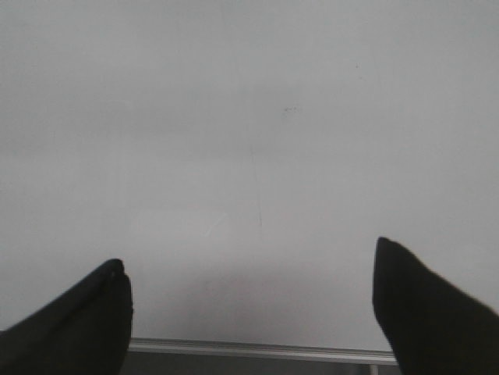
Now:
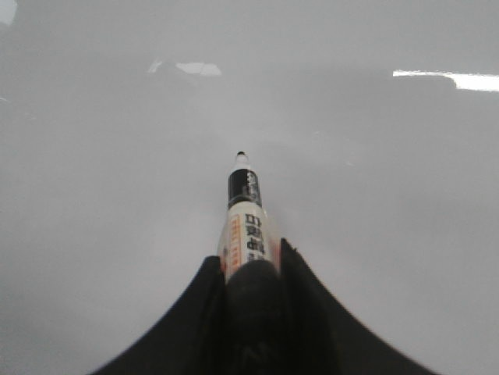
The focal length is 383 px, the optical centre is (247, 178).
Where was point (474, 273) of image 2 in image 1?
[219, 89]
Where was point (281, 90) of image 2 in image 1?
out of view
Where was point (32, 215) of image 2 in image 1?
out of view
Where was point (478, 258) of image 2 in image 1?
[219, 75]
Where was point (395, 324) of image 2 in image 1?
[172, 149]
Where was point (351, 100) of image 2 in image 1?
out of view
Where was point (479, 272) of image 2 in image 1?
[222, 86]
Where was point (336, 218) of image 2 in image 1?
[98, 60]
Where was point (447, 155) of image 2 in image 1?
out of view
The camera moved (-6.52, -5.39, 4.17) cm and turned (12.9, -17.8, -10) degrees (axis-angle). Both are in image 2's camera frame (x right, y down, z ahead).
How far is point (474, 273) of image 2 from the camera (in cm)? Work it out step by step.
In image 1: (219, 89)
Lens distortion: small
Without the rotation = (219, 89) rotated by (-12.9, 17.8, 10) degrees = (347, 183)
Shift in x = 347 − 474 = -127 px
Pixels from centre = 347 − 247 = 100 px
Depth = (focal length × move right − pixels from centre × move ahead) / shift = (383 × (-6.52) − 100 × 4.17) / (-127) = (-2497.16 − 417) / (-127) = -2914.16 / (-127) = 22.9 cm
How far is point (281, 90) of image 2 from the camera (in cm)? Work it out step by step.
In image 1: out of view, so can't triangulate
Depth ≈ 25.7 cm
